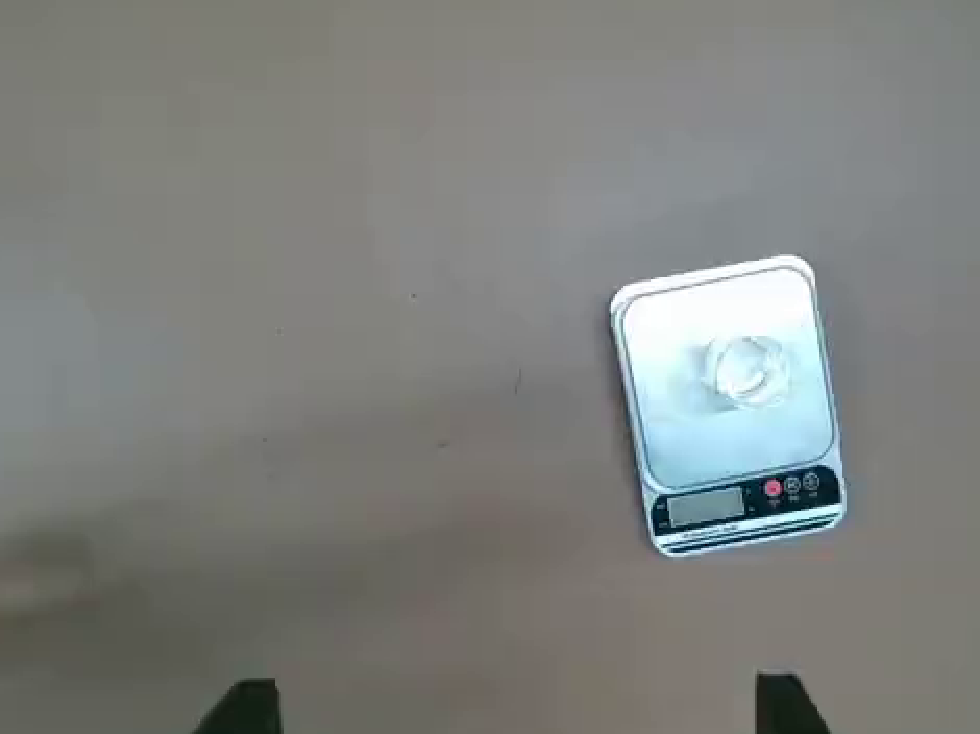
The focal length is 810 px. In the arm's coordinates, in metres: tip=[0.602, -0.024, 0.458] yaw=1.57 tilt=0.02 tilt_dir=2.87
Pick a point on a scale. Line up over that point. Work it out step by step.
Scale: pixel (722, 351)
Where the gripper would land: (558, 410)
Error right in the picture ≈ 0.115 m
Error up in the picture ≈ 0.045 m
Picture right, in the arm's axes = (cos(yaw), sin(yaw)) = (cos(1.57), sin(1.57)) = (0.001, 1.000)
Picture up, in the arm's axes = (-sin(yaw), cos(yaw)) = (-1.000, 0.001)
Move = error right · picture right + error up · picture up = 0.115 · (0.001, 1.000) + 0.045 · (-1.000, 0.001) = (-0.045, 0.115) m
Target = tip + move = (0.602, -0.024) + (-0.045, 0.115) = (0.557, 0.091) m
Length of the move = √((-0.045)² + 0.115²) = 0.123 m
Lined up to begin with (within 0.02 m)? 0.123 ≥ 0.02, so no
